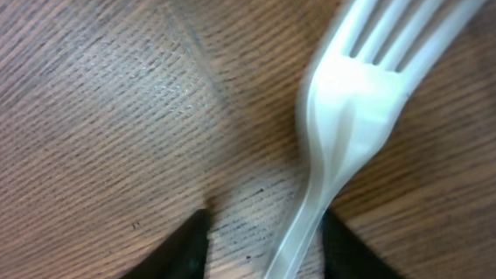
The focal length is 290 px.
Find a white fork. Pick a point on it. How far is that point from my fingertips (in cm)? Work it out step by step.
Where the fingertips would meet: pixel (263, 222), depth ≈ 9.5 cm
White fork: pixel (356, 89), depth ≈ 7.9 cm
Forward = object depth - fingertip depth = 7.9 - 9.5 = -1.6 cm
Right of the fingertips ≈ 2.6 cm
Down from the fingertips ≈ -4.3 cm
Distance = sqrt(forward^2 + right^2 + down^2) = sqrt((-1.6)^2 + 2.6^2 + (-4.3)^2) = 5.3 cm
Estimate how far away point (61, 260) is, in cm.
11.7
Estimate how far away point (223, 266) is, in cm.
10.9
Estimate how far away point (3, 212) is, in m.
0.112
